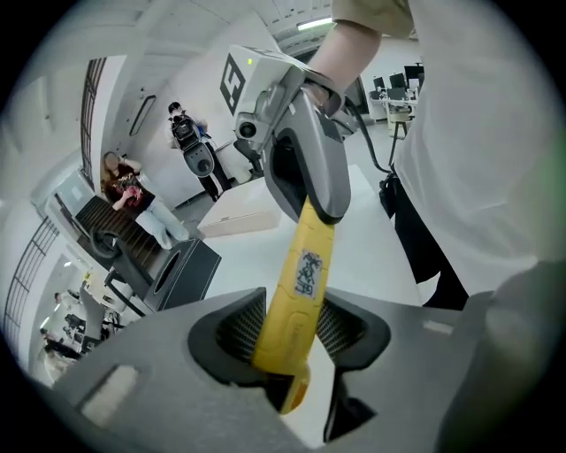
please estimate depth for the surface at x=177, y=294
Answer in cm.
21 centimetres.
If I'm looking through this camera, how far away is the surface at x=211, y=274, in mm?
308 millimetres.
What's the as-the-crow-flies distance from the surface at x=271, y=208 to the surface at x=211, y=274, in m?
0.23 metres.
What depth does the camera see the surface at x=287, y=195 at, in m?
0.13 metres.
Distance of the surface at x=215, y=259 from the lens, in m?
0.33 metres.
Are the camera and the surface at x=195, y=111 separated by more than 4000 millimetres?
No.
